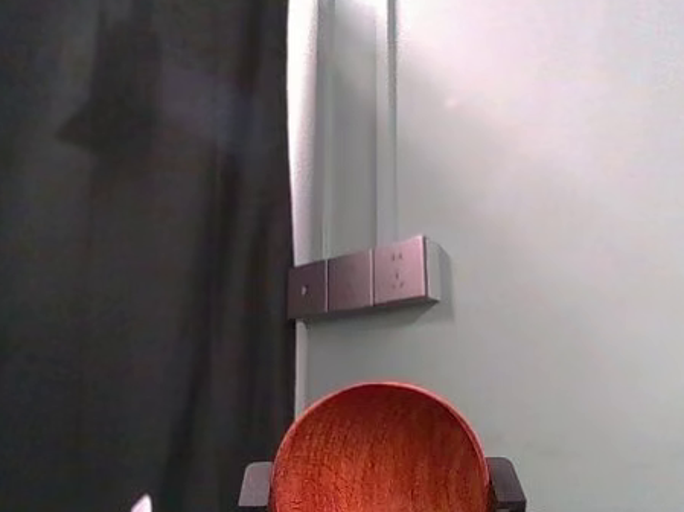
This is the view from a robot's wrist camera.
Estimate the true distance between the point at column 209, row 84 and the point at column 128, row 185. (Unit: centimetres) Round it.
25cm
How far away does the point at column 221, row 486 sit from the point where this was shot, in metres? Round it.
0.85m
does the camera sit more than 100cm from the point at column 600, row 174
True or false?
false
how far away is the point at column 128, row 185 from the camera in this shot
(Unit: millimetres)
910mm
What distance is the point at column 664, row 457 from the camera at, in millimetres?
605mm
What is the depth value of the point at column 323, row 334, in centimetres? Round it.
93cm
